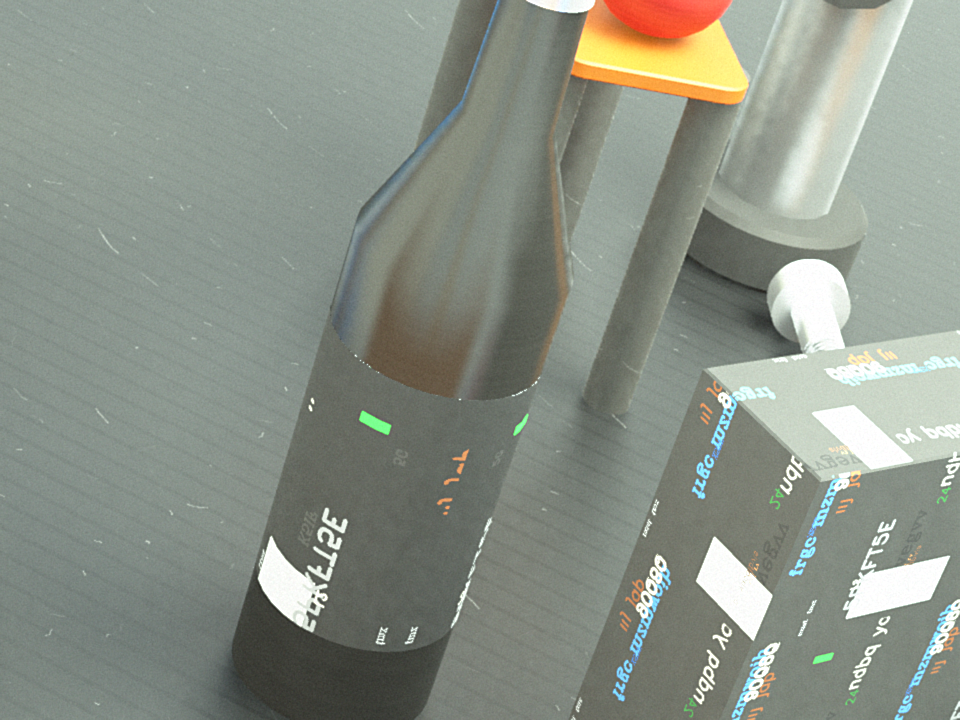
Determine whether the spot at (638, 269) is located at a distance greater than 60 cm from the camera.
Options: Yes | No
Yes
Any idea how far the spot at (326, 407) is from the spot at (751, 664)?
Options: 16.8 cm | 25.9 cm
16.8 cm
Quick one: depth of the spot at (647, 88)?
Options: 24.1 cm | 51.7 cm | 238.5 cm | 111.0 cm
111.0 cm
